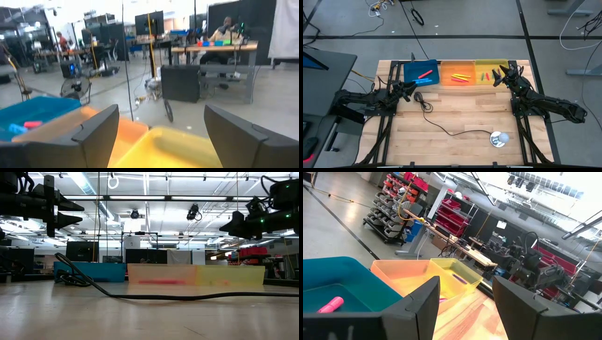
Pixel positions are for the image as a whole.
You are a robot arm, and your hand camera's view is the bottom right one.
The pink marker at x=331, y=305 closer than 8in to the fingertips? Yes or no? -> No.
